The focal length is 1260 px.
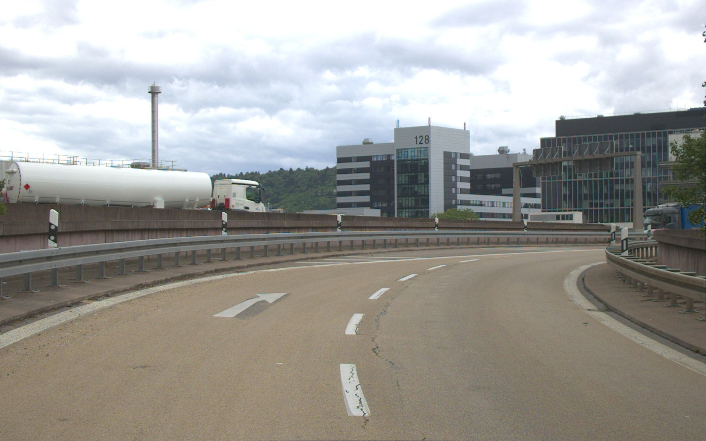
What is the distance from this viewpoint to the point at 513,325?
57.7 feet

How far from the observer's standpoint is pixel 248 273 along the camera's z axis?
27.3 meters

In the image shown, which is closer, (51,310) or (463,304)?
(51,310)

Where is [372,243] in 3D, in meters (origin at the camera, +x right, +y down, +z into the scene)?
(0.80, 0.99, 45.76)

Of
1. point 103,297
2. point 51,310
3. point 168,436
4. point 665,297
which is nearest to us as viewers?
point 168,436

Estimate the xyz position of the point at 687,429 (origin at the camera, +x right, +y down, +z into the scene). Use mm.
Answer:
(2488, 1571, 9313)

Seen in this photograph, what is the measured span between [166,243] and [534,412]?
51.2 ft

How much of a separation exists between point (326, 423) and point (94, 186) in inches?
2250

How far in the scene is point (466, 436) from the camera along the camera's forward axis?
28.3ft

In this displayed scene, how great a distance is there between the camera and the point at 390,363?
41.7 ft

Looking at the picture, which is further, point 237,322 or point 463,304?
point 463,304

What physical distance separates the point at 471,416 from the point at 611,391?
7.43ft

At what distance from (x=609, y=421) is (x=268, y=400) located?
263 cm

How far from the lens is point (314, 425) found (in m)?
8.93

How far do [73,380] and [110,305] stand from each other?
23.7 feet

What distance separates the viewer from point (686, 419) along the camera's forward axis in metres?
9.80

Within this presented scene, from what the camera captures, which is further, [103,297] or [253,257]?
[253,257]

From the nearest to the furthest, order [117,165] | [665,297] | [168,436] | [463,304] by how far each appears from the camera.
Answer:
[168,436]
[463,304]
[665,297]
[117,165]

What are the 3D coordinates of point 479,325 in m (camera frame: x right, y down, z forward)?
(1.78, 1.50, 17.44)

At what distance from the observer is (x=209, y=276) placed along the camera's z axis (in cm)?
2535

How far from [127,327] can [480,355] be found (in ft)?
14.1

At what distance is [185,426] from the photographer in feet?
28.5

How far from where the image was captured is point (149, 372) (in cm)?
1131
